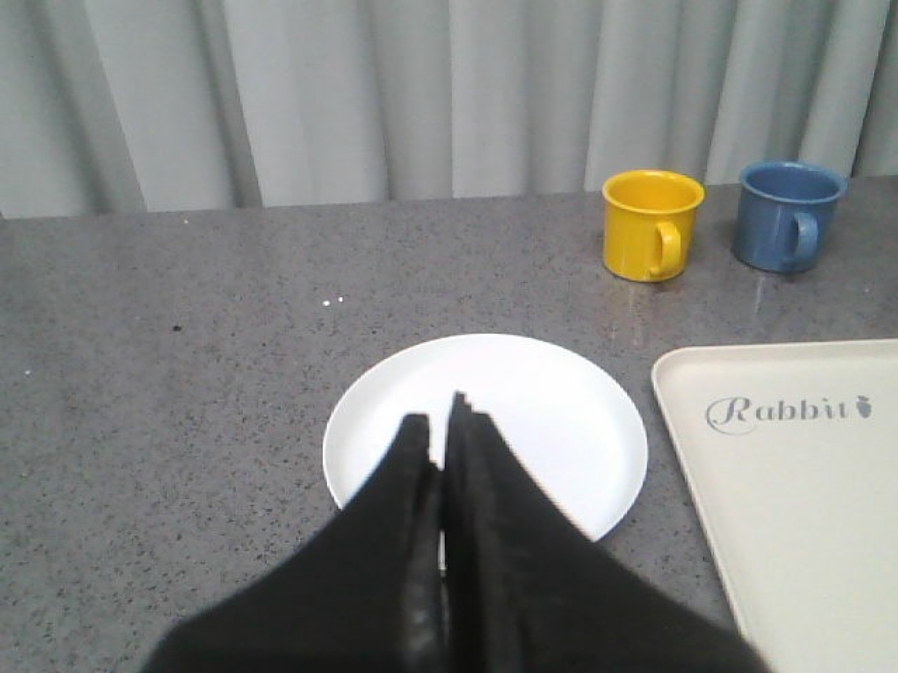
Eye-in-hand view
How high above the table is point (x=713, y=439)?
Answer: 0.0 centimeters
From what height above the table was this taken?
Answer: 30.7 centimeters
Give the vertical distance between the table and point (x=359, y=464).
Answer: 0.0 centimeters
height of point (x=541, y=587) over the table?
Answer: 24.6 centimeters
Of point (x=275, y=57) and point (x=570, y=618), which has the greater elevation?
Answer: Point (x=570, y=618)
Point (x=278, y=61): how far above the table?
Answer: 14.5 centimeters
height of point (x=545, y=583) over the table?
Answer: 24.6 centimeters
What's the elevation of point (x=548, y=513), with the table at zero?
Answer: 23.8 centimeters
